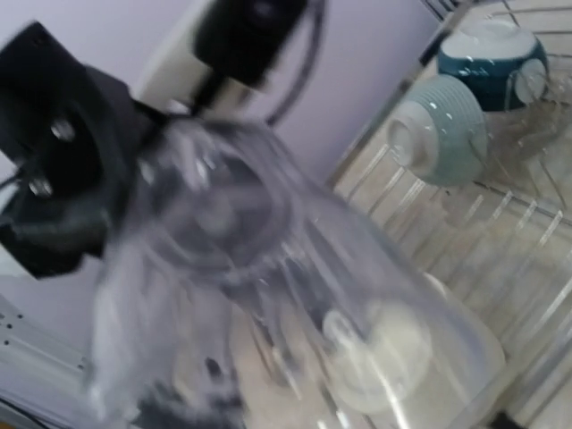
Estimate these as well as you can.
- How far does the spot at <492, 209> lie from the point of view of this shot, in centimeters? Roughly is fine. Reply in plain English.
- Along the camera's viewing axis, the spot at <492, 209> is 43 cm out.
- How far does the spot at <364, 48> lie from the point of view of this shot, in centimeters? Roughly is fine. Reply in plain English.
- Along the camera's viewing axis, the spot at <364, 48> is 76 cm out.
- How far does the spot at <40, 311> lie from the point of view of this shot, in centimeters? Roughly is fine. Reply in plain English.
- Along the camera's viewing axis, the spot at <40, 311> is 70 cm out.
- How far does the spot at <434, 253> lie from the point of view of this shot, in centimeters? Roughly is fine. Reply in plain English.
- Along the camera's viewing axis, the spot at <434, 253> is 46 cm out.
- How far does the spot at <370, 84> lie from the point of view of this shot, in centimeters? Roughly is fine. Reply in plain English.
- Along the camera's viewing axis, the spot at <370, 84> is 78 cm out.
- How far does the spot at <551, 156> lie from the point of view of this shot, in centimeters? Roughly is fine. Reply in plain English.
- Along the camera's viewing axis, the spot at <551, 156> is 40 cm out.
